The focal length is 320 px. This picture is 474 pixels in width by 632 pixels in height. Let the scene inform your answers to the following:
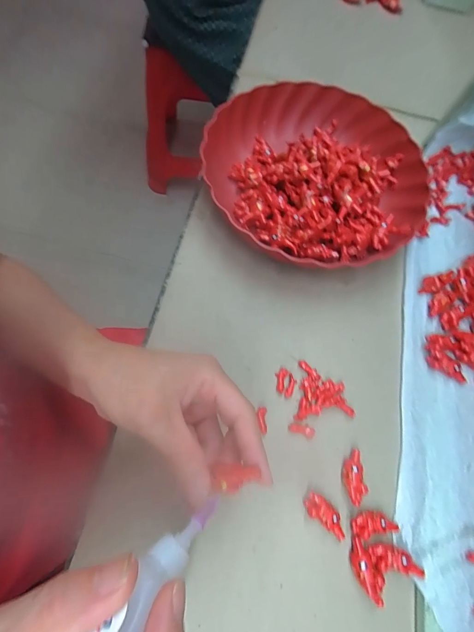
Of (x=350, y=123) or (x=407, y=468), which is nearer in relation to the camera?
(x=407, y=468)

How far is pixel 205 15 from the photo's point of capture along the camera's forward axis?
685mm

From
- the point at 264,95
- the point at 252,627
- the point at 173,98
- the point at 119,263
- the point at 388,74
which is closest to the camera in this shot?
the point at 252,627

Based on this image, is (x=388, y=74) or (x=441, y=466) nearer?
(x=441, y=466)

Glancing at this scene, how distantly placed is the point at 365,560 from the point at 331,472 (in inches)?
2.58

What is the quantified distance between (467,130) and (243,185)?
0.867 ft

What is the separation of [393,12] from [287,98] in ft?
1.120

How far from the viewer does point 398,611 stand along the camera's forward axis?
242mm

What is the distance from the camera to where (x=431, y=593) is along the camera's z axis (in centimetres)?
24.4

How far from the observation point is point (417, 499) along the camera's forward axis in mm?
271

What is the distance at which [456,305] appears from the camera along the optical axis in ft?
1.062

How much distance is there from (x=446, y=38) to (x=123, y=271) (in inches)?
43.92

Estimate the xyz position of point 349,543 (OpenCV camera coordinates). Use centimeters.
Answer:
(9.1, 18.4, 25.6)

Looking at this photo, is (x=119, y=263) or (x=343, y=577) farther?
(x=119, y=263)

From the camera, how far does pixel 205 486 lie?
175 millimetres

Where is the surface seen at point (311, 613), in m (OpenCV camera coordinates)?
(0.058, 0.228, 0.243)

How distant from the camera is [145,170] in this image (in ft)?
4.083

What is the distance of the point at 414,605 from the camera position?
0.805 feet

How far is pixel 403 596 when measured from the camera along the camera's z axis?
0.246 m

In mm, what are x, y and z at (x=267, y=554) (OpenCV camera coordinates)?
(24, 189, 251)

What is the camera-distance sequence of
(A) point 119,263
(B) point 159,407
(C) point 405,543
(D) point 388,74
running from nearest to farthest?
(B) point 159,407 → (C) point 405,543 → (D) point 388,74 → (A) point 119,263

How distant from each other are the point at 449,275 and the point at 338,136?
0.216 meters

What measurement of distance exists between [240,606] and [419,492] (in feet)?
0.566
